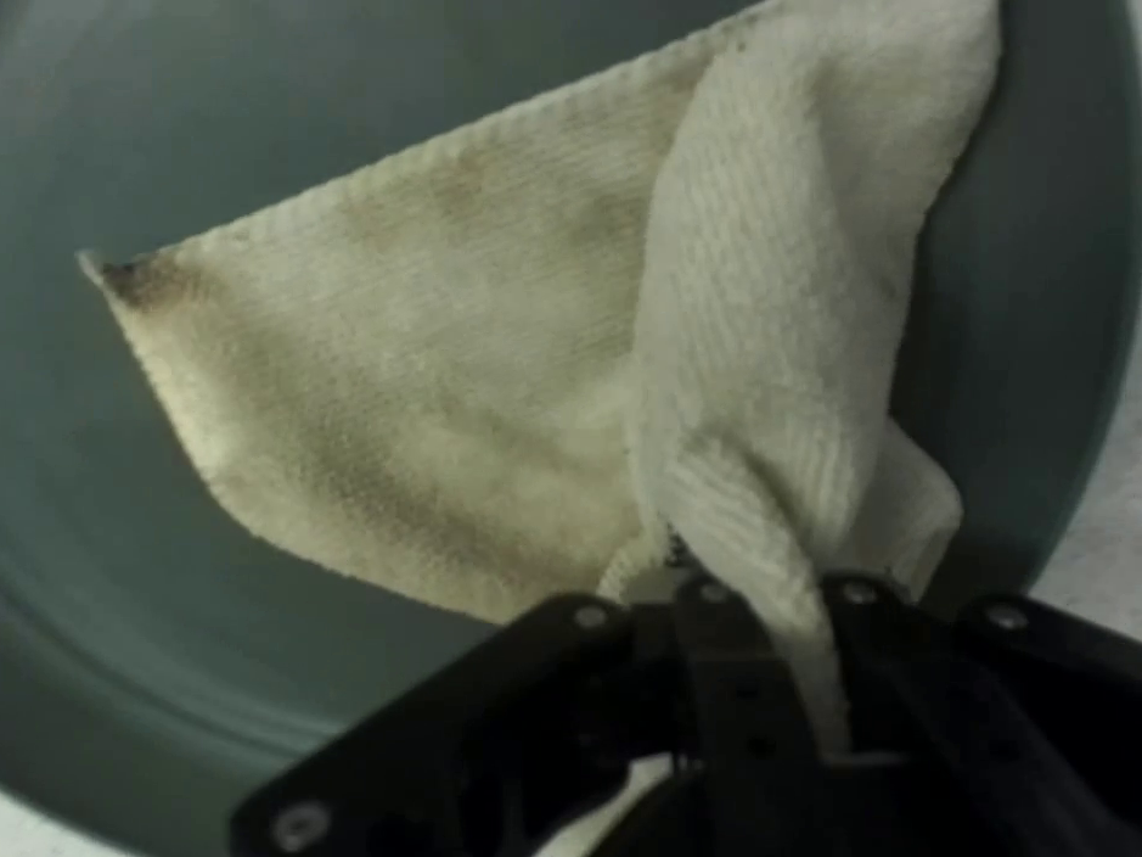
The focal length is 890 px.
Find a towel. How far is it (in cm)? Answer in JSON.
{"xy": [438, 365], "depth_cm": 19.0}
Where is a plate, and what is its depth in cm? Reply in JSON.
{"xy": [13, 403], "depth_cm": 19.1}
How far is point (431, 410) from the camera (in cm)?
19.4
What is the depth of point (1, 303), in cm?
18.2
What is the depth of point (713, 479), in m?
0.144
